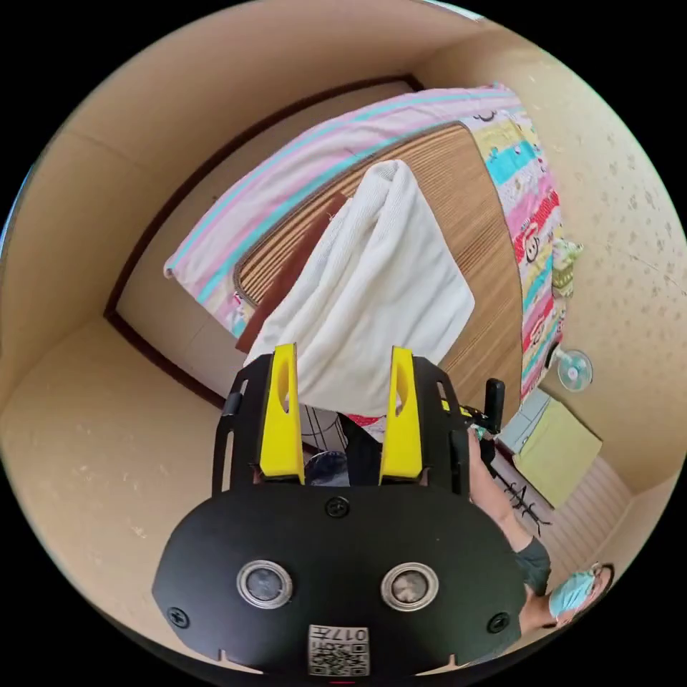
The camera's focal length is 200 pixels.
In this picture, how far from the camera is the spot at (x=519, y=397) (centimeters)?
I'd estimate 119.5 cm.
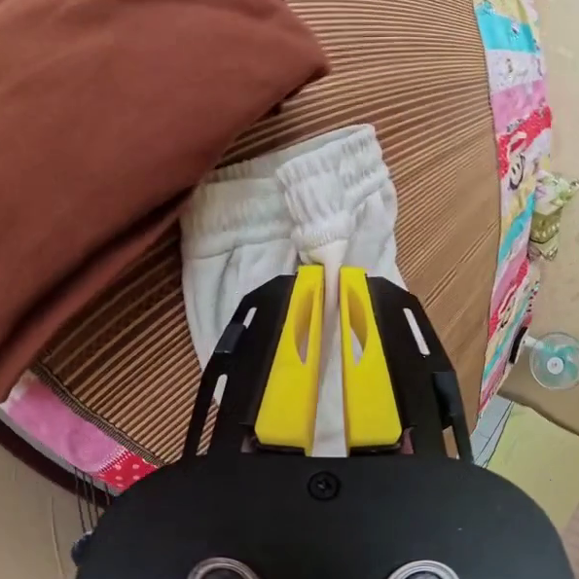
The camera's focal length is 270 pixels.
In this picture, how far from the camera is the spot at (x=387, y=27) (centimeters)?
I'd estimate 21.9 cm.
